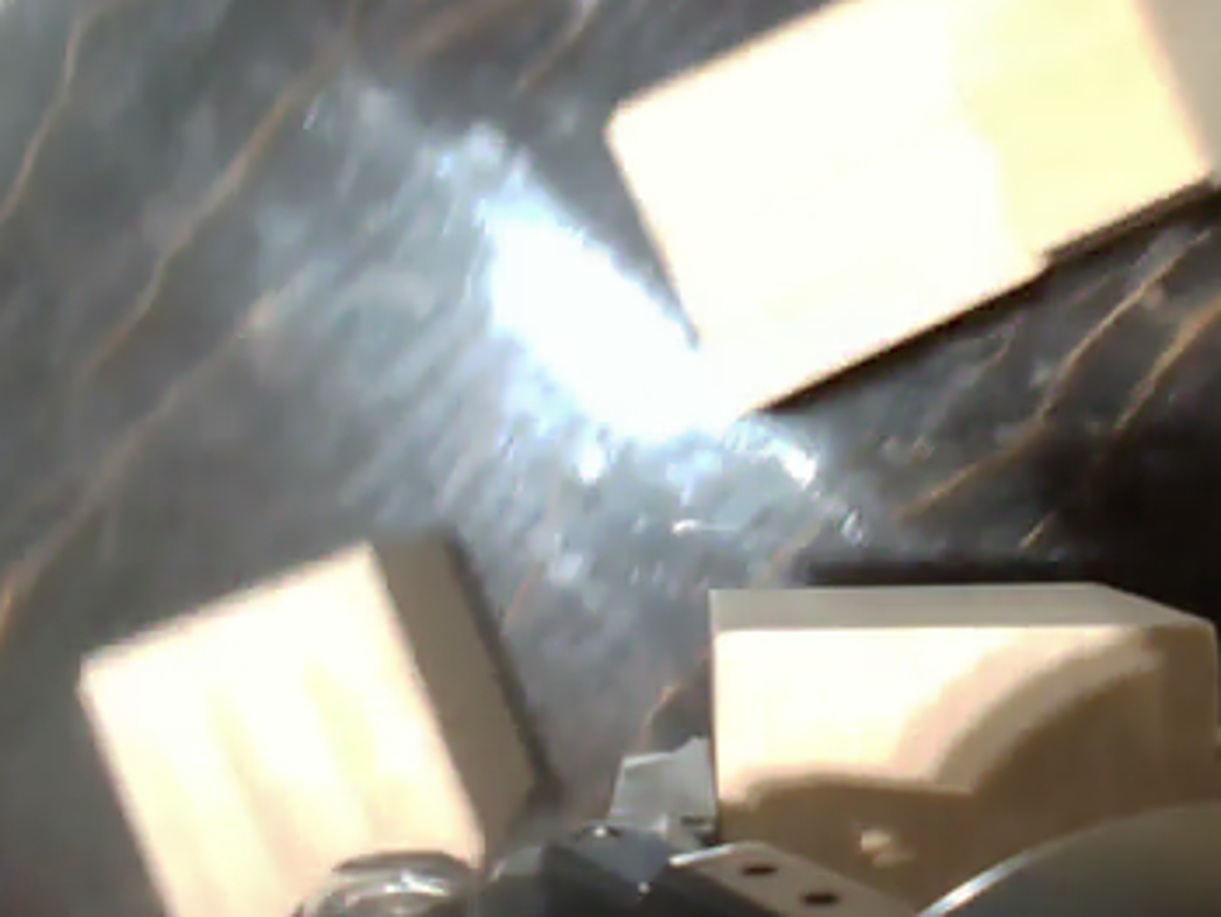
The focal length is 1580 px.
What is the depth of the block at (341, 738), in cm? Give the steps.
Actual size ~ 7.8 cm
Edge pixels: (134, 826), (497, 673)
Size in pixels = sqrt((497 - 134)**2 + (826 - 673)**2) = 394 px
Distance from the camera = focal length * actual size / size in pixels = 1580 * 7.8 / 394 = 31.3 cm
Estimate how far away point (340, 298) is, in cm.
34.7
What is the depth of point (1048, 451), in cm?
33.5
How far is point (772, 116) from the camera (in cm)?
28.1
